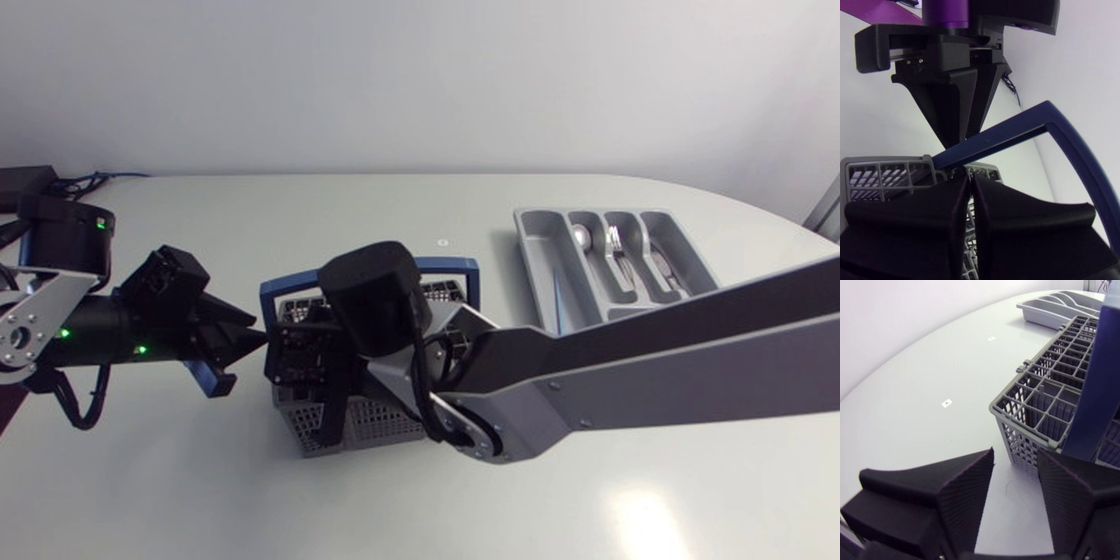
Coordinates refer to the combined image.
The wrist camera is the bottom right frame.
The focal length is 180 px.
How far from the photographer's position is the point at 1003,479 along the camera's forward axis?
0.219 meters

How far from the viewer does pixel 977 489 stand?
7.8 centimetres

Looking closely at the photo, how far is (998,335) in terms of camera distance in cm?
44.1

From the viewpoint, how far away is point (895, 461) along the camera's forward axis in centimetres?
27.9

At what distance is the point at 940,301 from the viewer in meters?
0.530

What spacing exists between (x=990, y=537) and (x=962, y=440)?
148mm

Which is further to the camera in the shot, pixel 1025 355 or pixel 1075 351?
pixel 1025 355

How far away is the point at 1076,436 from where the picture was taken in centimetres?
7.7

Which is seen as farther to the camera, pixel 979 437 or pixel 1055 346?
pixel 979 437

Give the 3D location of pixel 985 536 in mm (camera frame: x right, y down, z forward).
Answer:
(-1, 142, 181)

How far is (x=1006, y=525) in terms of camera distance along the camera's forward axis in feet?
0.602

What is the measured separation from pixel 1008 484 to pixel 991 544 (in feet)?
0.270

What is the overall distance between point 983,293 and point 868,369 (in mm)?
540

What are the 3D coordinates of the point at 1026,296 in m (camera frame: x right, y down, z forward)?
(0.193, -0.576, 0.651)

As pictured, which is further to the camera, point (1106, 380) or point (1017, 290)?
point (1017, 290)

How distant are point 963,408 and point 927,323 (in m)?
0.446

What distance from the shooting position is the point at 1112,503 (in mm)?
33
